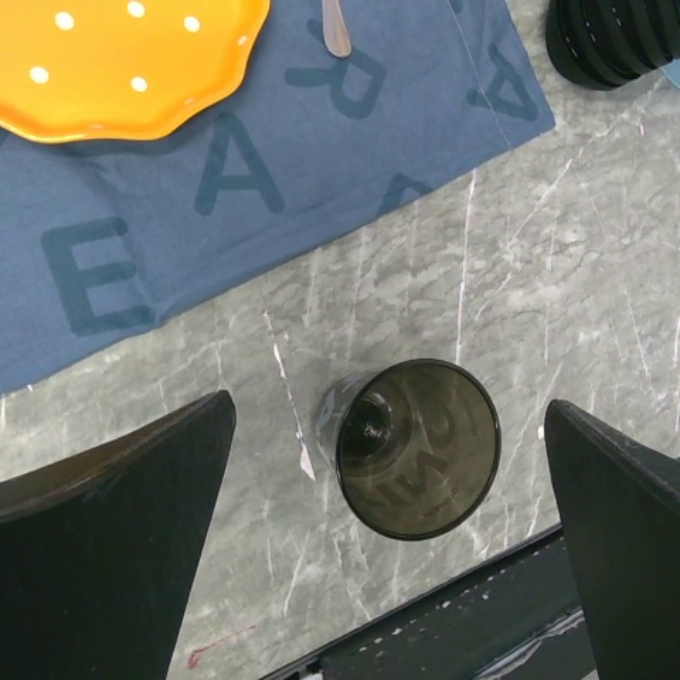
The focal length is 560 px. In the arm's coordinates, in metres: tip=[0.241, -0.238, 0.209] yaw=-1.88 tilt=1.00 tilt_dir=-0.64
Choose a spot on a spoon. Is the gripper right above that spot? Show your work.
Spoon: at (333, 21)
Going straight down, the gripper lands at: (248, 384)
Error right in the image: about 0.043 m
Error up in the image: about 0.224 m
Image right, in the arm's axes = (cos(yaw), sin(yaw)) = (cos(-1.88), sin(-1.88)) = (-0.304, -0.953)
Image up, in the arm's axes = (-sin(yaw), cos(yaw)) = (0.953, -0.304)
Move = error right * image right + error up * image up = 0.043 * (-0.304, -0.953) + 0.224 * (0.953, -0.304) = (0.200, -0.109) m
Goal = tip + move = (0.241, -0.238) + (0.200, -0.109) = (0.441, -0.347) m
Length of the move = sqrt(0.200^2 + (-0.109)^2) = 0.228 m
Lined up (within 0.02 m)? 0.228 >= 0.02, so no
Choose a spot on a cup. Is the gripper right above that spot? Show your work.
Cup: at (408, 438)
Going straight down, the gripper lands at: (248, 384)
Error right in the image: about 0.092 m
Error up in the image: about -0.032 m
Image right, in the arm's axes = (cos(yaw), sin(yaw)) = (cos(-1.88), sin(-1.88)) = (-0.304, -0.953)
Image up, in the arm's axes = (-sin(yaw), cos(yaw)) = (0.953, -0.304)
Move = error right * image right + error up * image up = 0.092 * (-0.304, -0.953) + (-0.032) * (0.953, -0.304) = (-0.058, -0.078) m
Goal = tip + move = (0.241, -0.238) + (-0.058, -0.078) = (0.183, -0.316) m
Length of the move = sqrt((-0.058)^2 + (-0.078)^2) = 0.097 m
Lined up (within 0.02 m)? 0.097 >= 0.02, so no
